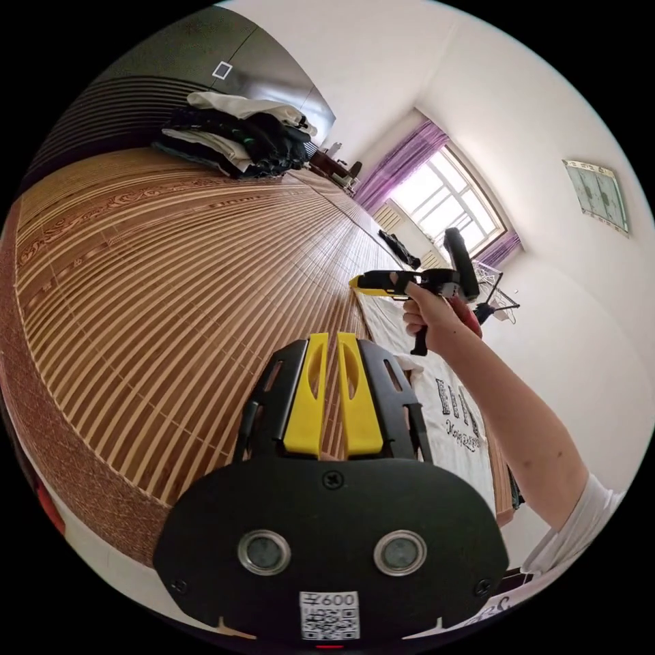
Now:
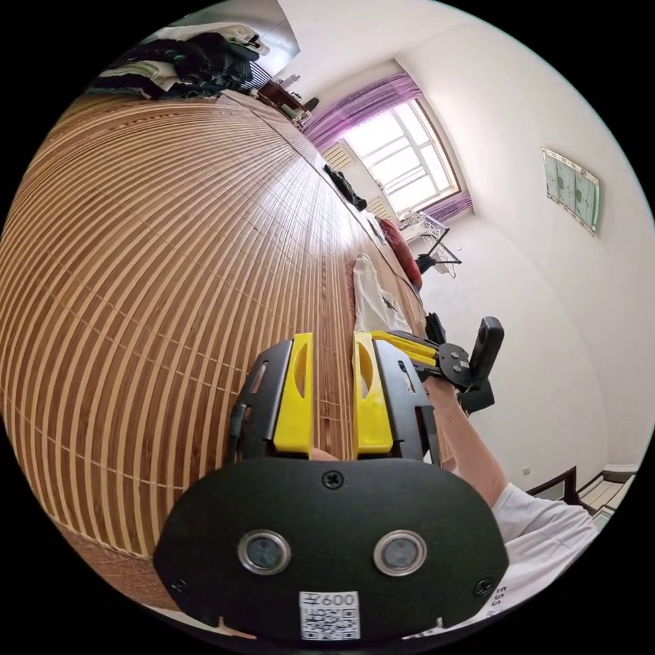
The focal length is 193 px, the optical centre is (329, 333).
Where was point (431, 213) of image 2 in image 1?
[483, 260]
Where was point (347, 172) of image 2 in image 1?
[399, 232]
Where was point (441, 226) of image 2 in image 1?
[494, 271]
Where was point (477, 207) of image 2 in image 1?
[525, 243]
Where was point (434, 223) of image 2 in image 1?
[487, 269]
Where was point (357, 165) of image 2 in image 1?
[407, 222]
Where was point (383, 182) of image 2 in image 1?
[432, 235]
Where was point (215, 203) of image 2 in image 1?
[309, 282]
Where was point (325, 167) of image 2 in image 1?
[380, 232]
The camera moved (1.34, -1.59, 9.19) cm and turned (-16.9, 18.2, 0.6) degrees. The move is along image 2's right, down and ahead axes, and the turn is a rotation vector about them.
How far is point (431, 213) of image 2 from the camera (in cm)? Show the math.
Match in image 1: (483, 260)
Lens distortion: too large to triangulate
Depth by eye ≈ 358.7 cm
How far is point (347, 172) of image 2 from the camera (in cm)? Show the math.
Match in image 1: (399, 232)
Lens distortion: too large to triangulate
Depth by eye ≈ 323.2 cm
